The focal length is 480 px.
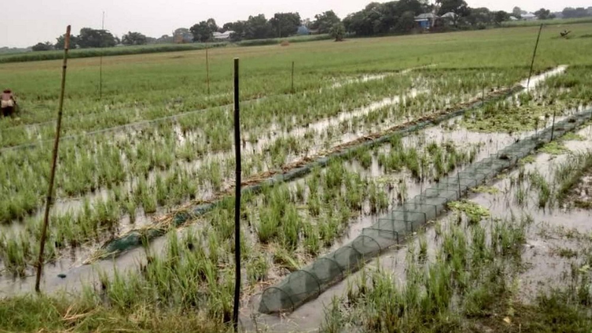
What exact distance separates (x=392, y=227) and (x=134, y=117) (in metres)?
7.46

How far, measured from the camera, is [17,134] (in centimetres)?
828

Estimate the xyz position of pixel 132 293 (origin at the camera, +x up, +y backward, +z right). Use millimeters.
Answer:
(-771, -2906, -989)

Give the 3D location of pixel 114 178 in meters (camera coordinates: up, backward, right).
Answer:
(-0.14, -5.48, -2.08)

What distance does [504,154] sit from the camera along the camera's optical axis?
5.65 m

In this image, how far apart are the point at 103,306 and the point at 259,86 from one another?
471 inches

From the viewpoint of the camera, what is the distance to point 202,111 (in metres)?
10.0

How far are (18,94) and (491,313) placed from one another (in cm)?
1622

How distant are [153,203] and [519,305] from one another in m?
3.24

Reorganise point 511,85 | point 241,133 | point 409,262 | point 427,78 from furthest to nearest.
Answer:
point 427,78 > point 511,85 > point 241,133 > point 409,262

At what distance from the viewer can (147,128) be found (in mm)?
8641

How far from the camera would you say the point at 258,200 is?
475 centimetres

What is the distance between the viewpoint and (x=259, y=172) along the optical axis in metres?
5.71

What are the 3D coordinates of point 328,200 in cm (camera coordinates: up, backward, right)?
(-33, -462, 31)

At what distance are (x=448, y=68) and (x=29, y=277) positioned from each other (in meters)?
15.7

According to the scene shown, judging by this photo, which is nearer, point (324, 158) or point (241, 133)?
point (324, 158)

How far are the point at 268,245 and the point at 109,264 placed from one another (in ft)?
3.86

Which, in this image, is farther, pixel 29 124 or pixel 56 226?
pixel 29 124

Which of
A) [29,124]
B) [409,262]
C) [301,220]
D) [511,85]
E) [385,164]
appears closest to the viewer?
[409,262]

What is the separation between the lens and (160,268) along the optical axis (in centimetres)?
312

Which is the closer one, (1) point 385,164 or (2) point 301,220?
(2) point 301,220

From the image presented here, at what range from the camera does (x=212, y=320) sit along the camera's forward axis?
2.63 m

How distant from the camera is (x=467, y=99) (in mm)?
10344
